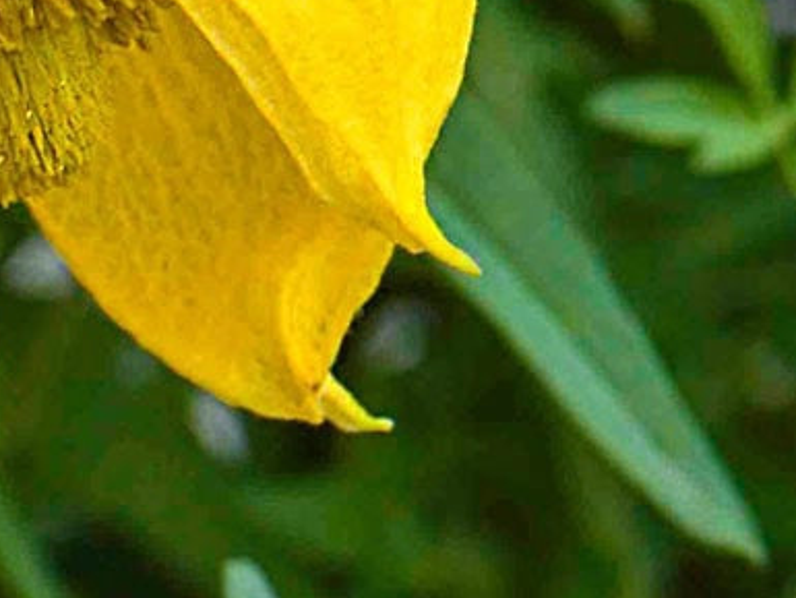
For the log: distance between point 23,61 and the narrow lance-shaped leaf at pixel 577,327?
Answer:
7.5 centimetres
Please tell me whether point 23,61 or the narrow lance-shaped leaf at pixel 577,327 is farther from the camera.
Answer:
the narrow lance-shaped leaf at pixel 577,327
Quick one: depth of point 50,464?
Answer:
39.6 centimetres
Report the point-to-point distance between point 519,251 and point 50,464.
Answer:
9.7 centimetres
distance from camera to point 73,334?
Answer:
39.9 centimetres
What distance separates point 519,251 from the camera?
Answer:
30.6 centimetres
